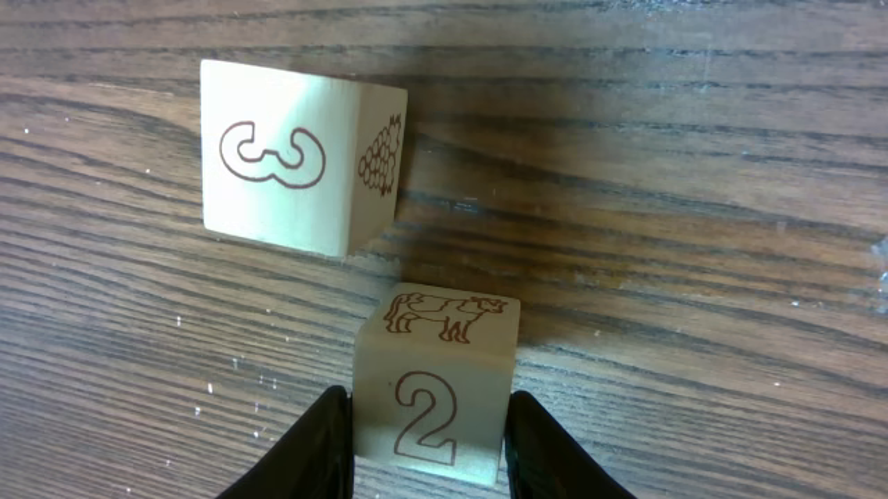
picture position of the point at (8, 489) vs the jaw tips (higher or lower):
lower
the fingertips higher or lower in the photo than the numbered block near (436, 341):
lower
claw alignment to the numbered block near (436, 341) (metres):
0.000 to the left and 0.019 up
